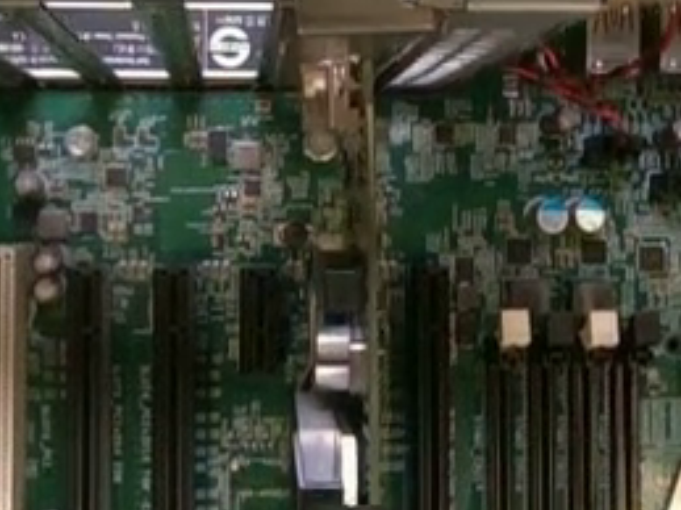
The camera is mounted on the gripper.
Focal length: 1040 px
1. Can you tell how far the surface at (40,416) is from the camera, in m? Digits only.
0.250
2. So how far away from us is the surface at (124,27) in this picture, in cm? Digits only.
16.2
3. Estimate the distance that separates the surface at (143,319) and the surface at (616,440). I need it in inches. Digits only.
4.7
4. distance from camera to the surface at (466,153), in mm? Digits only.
259
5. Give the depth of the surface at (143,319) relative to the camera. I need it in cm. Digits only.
25.3
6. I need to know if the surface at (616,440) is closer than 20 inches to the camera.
Yes.
